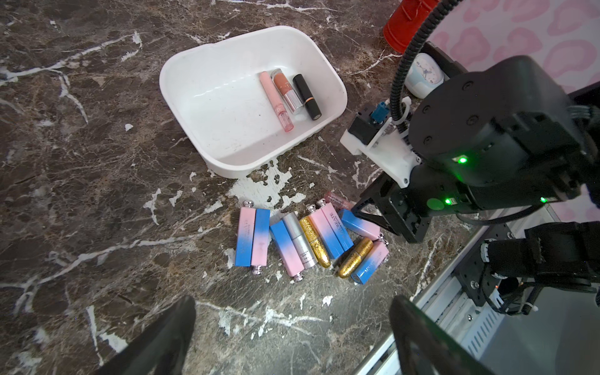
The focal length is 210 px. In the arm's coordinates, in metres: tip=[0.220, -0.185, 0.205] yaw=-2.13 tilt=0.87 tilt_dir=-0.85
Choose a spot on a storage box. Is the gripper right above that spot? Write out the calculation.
Storage box: at (227, 166)
Where the gripper would land: (243, 281)
Error right in the picture: about -0.035 m
Error up in the picture: about 0.118 m
Picture right, in the arm's axes = (cos(yaw), sin(yaw)) = (cos(-2.13), sin(-2.13)) = (-0.531, -0.848)
Picture up, in the arm's axes = (-sin(yaw), cos(yaw)) = (0.848, -0.531)
Move = error right * picture right + error up * picture up = -0.035 * (-0.531, -0.848) + 0.118 * (0.848, -0.531) = (0.119, -0.033) m
Target = tip + move = (0.220, -0.185) + (0.119, -0.033) = (0.339, -0.218) m
Length of the move = sqrt(0.119^2 + (-0.033)^2) = 0.123 m
Lined up (within 0.02 m)? 0.123 >= 0.02, so no
